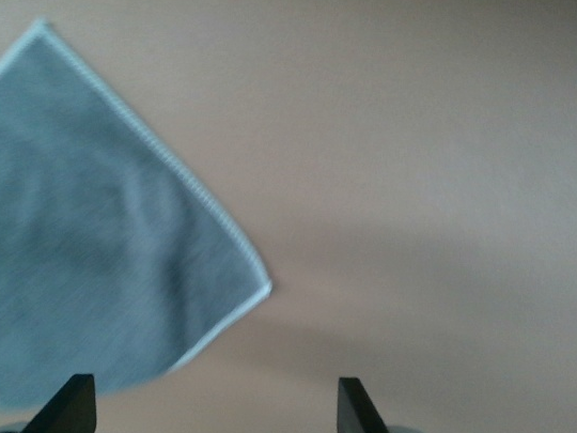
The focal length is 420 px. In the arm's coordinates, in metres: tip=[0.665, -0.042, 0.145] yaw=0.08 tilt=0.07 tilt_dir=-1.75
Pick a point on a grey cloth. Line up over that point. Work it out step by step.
Grey cloth: pixel (67, 250)
Going straight down, the gripper lands at: (234, 282)
Offset right in the image ≈ -0.121 m
Offset up in the image ≈ 0.025 m
Image right, in the arm's axes = (cos(yaw), sin(yaw)) = (cos(0.08), sin(0.08)) = (0.997, 0.080)
Image up, in the arm's axes = (-sin(yaw), cos(yaw)) = (-0.080, 0.997)
Move = offset right × image right + offset up × image up = -0.121 × (0.997, 0.080) + 0.025 × (-0.080, 0.997) = (-0.123, 0.015) m
Goal = tip + move = (0.665, -0.042) + (-0.123, 0.015) = (0.542, -0.027) m
Distance to move = √((-0.123)² + 0.015²) = 0.124 m
Lined up before moving (within 0.02 m)? 0.124 ≥ 0.02, so no
